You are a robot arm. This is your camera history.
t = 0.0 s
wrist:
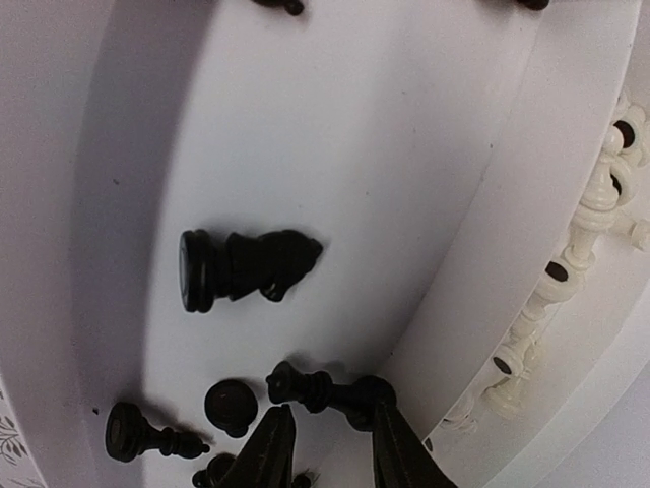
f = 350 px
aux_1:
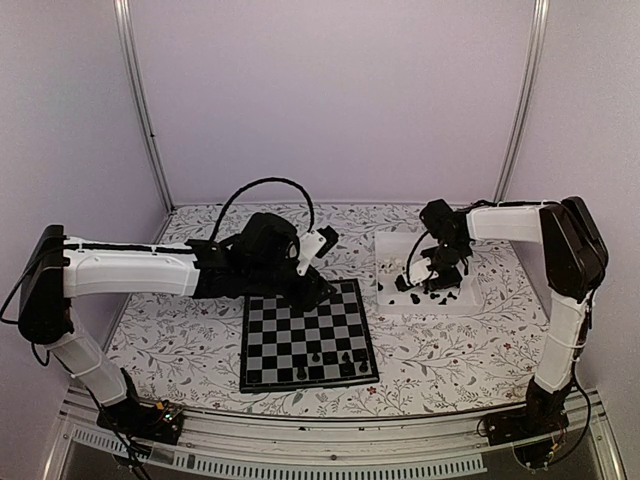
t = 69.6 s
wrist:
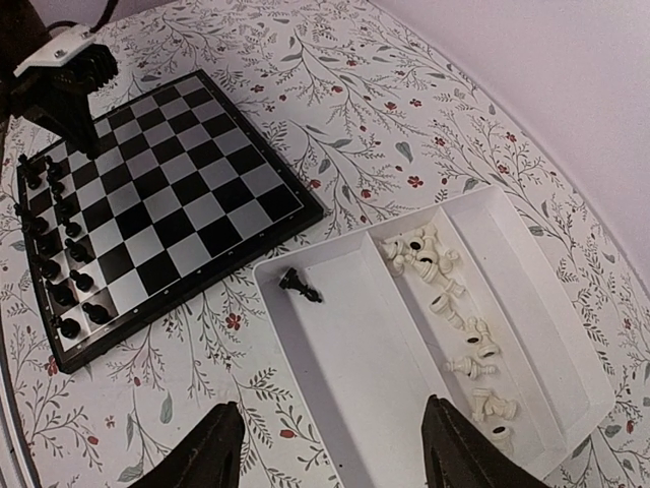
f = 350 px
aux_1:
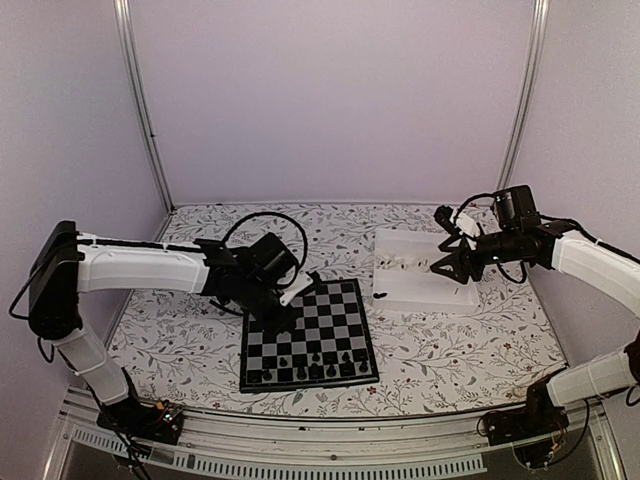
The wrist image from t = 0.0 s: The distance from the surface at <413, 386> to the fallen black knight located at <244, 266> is 6 centimetres.
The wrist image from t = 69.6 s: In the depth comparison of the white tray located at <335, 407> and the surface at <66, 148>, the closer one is the white tray located at <335, 407>.
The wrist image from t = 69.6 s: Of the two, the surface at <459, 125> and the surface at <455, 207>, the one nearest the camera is the surface at <455, 207>.
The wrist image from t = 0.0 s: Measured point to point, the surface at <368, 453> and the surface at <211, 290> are 8 centimetres apart.
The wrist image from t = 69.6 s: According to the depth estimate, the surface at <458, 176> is 38 centimetres from the camera.
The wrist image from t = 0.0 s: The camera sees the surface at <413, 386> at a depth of 9 centimetres.
